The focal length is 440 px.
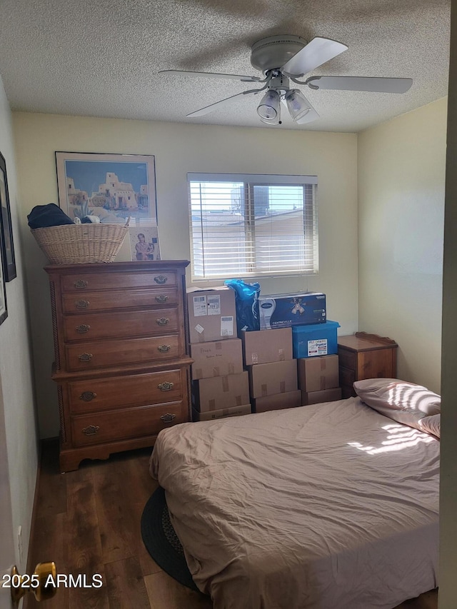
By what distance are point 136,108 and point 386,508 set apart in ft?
9.66

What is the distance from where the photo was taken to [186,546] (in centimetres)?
201

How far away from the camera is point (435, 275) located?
3.37m

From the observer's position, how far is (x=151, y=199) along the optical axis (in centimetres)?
355

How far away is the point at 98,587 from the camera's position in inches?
75.9

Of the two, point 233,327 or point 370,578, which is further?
point 233,327

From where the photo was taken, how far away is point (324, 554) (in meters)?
1.64

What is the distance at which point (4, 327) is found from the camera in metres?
1.83

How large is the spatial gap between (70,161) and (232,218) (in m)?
1.38

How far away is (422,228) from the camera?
3441 millimetres

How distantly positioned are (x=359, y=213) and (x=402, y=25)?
225 cm

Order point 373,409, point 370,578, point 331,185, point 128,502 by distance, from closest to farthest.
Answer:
point 370,578
point 128,502
point 373,409
point 331,185

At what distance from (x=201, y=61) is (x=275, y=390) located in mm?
2394

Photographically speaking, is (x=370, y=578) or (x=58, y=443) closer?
(x=370, y=578)

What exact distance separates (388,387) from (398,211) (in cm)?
152

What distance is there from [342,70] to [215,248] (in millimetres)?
1714

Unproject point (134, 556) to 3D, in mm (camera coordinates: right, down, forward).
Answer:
(-455, 1221, 2115)

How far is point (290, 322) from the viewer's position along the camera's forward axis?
364cm

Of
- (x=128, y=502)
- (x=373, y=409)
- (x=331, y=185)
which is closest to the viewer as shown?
(x=128, y=502)

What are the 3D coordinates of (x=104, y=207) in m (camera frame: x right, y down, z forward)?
(-0.97, -0.76, 3.42)

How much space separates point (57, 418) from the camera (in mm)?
3428

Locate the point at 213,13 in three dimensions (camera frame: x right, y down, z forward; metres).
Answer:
(-0.07, -1.26, 1.90)
